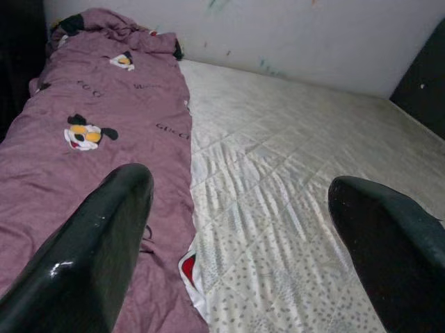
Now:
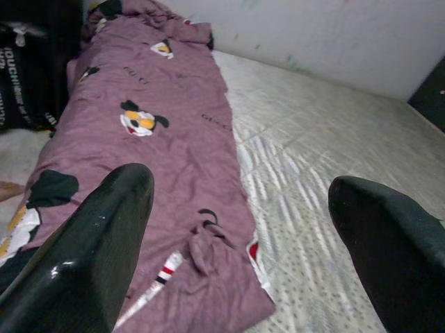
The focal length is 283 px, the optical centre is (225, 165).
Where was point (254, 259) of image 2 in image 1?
[189, 274]
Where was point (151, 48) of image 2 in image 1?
[111, 61]
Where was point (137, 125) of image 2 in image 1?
[82, 139]
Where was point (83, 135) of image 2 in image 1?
[18, 153]
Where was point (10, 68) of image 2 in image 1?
out of view
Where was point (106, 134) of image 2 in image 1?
[44, 151]
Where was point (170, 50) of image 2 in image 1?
[130, 62]
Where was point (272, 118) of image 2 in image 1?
[237, 124]
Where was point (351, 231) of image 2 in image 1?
on the gripper
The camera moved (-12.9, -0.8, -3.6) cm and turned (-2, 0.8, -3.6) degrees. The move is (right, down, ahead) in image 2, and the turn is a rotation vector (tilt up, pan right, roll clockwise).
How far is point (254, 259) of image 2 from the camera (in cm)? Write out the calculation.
Match in image 1: (189, 274)
Lens distortion: small
With the camera's turn undone = (189, 274) rotated by (2, -0.8, 3.6) degrees = (179, 260)
Parallax in x = 179 − 254 = -75 px
Pixels from centre = 179 − 225 = -46 px
Depth = (focal length × move right − pixels from centre × move ahead) ÷ parallax = (283 × (-12.9) − (-46) × (-3.6)) ÷ (-75) = (-3650.7 − 165.6) ÷ (-75) = -3816.3 ÷ (-75) = 50.9 cm
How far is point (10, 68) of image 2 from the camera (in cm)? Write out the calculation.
Match in image 1: out of view, so can't triangulate
Depth by eye ≈ 94.2 cm
